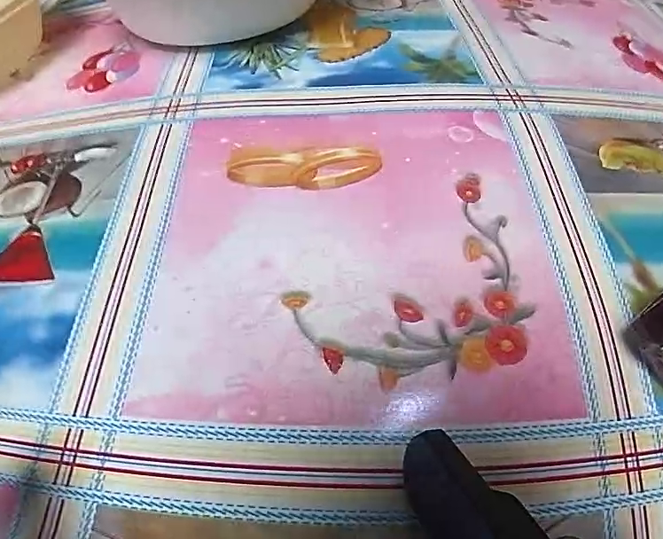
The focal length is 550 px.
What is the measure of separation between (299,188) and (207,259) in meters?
0.04

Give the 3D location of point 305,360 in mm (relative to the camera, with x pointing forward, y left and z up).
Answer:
(142, 7, -24)

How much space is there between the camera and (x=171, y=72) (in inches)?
9.51

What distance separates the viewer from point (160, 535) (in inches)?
4.35

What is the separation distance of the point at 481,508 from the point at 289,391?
64 millimetres

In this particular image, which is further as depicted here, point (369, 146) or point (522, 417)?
point (369, 146)

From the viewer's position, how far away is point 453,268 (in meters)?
0.16

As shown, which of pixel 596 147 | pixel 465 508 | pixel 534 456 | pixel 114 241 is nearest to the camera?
pixel 465 508

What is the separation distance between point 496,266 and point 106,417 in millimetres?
119

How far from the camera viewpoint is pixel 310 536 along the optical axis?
0.11m

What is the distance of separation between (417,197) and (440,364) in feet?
0.20

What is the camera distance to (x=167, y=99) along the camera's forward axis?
22.6 centimetres

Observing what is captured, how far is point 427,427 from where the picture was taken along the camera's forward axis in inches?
5.06

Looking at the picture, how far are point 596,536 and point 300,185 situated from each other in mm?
141

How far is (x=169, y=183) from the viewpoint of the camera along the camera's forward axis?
0.19 m

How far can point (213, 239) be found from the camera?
0.559 ft

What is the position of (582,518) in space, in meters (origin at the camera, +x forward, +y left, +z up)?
(0.111, -0.064, -0.057)

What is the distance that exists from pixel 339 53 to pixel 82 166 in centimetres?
12.9

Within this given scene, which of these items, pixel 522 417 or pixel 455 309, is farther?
pixel 455 309

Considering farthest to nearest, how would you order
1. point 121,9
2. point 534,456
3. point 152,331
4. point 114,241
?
point 121,9 → point 114,241 → point 152,331 → point 534,456

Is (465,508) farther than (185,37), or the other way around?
(185,37)

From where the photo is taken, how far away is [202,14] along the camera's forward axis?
22.4 centimetres

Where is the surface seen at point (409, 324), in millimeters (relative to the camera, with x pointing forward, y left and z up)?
(148, -22, -15)
